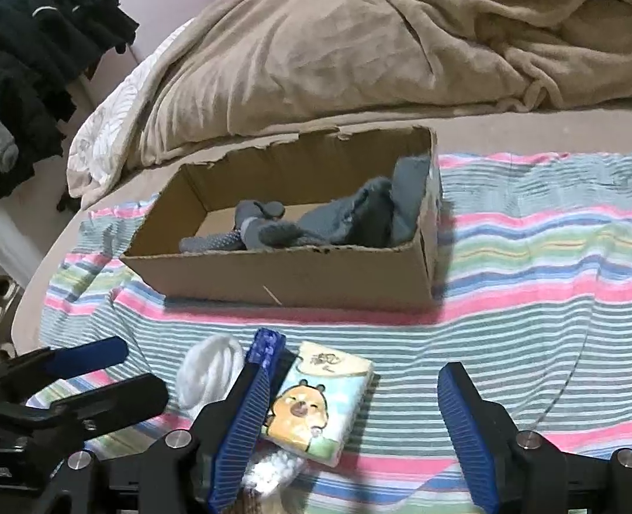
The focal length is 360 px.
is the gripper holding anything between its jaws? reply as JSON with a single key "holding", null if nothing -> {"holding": null}
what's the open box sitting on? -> a striped cloth
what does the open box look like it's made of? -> It looks like brown cardboard.
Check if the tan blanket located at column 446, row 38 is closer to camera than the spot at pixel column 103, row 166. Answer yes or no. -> yes
